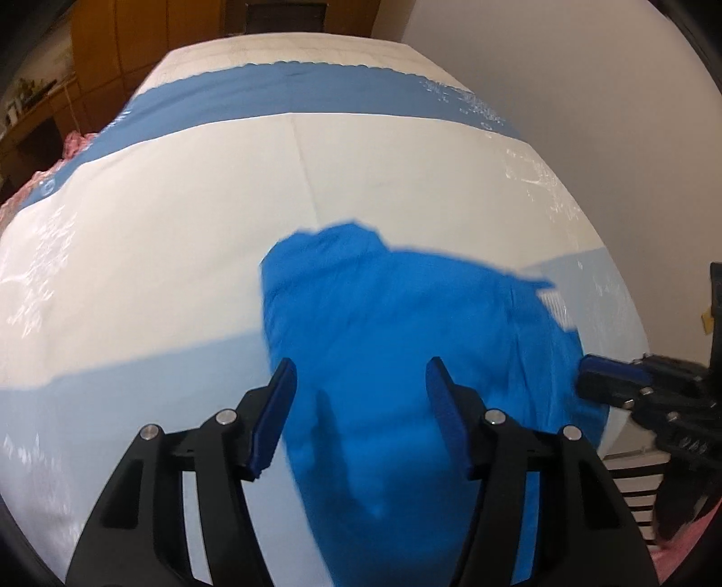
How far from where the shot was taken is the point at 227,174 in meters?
0.28

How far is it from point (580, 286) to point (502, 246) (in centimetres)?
18.5

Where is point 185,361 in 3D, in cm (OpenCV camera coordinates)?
(-14.6, 5.3, 19.2)

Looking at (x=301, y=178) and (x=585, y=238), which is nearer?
(x=301, y=178)

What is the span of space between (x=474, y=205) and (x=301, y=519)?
416 mm

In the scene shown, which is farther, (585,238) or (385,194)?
(585,238)

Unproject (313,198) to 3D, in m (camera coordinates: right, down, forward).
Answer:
(-0.055, -0.110, 0.295)

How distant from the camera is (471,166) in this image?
409 mm

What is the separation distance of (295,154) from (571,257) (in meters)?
0.47

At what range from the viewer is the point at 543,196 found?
0.45m

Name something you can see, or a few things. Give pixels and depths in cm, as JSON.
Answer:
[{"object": "striped bedsheet", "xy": [181, 203], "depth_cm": 25.3}]

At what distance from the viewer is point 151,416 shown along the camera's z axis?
16.3 centimetres

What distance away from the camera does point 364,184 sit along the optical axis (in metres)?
0.32

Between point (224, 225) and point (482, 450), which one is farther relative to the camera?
point (224, 225)

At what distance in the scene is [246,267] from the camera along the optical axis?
0.791ft

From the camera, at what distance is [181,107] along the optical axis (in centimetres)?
32.7

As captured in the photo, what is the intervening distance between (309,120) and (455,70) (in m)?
0.92

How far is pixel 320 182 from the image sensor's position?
308mm
